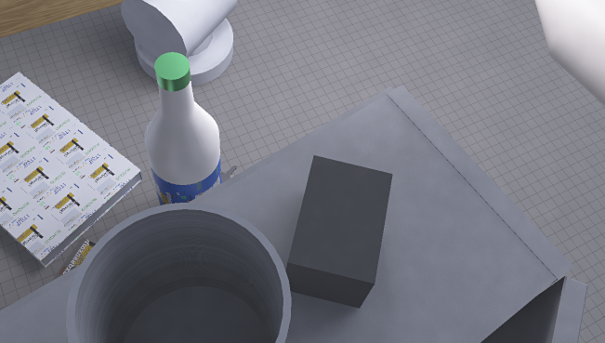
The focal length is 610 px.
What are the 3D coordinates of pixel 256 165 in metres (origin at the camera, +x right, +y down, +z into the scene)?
(-0.028, -0.003, 0.376)

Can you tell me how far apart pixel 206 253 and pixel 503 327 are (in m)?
0.250

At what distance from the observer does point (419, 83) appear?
92.5 centimetres

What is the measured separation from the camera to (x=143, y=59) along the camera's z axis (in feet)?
2.817

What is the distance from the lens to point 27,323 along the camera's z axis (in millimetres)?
318

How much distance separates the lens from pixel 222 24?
89.9cm

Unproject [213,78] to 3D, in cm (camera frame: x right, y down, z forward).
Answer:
(-13.0, -13.5, 88.5)

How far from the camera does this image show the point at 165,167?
61.2cm

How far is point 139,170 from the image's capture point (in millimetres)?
784

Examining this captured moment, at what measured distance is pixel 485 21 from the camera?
39.36 inches

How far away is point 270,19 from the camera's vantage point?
0.959m

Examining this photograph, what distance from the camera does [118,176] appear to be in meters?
0.777

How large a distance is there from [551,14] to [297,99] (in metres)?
0.414

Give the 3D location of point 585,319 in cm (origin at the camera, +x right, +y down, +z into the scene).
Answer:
(35.5, 18.5, 77.0)

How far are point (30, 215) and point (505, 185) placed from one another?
0.624 metres
